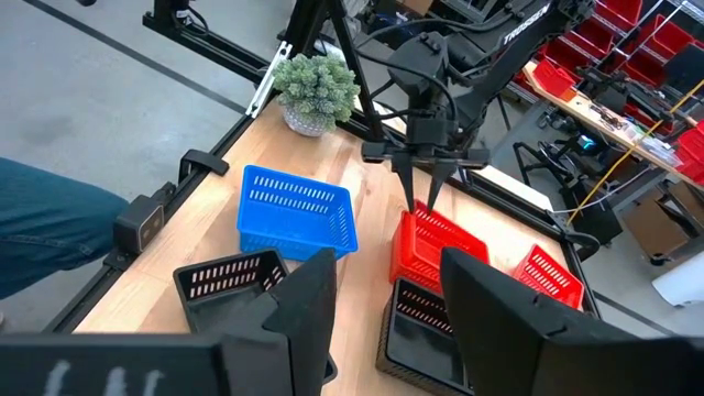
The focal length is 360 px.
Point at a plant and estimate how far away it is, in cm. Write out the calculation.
Position in the image: (314, 80)
Edge pixels: (276, 69), (353, 101)
Apparent span = √((353 - 276)² + (101 - 69)²) = 83 px
Physical span ≈ 13.8 cm
Depth = focal length × physical span / apparent span = 360 × 13.8 / 83 = 59.9 cm
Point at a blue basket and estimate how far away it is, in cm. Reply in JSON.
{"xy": [294, 216], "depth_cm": 52.2}
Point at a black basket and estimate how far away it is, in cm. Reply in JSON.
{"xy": [407, 347], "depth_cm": 45.8}
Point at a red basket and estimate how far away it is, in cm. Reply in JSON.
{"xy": [426, 234], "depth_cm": 57.7}
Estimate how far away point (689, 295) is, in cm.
275.9
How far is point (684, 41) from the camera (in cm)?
384.0
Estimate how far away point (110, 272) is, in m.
0.365
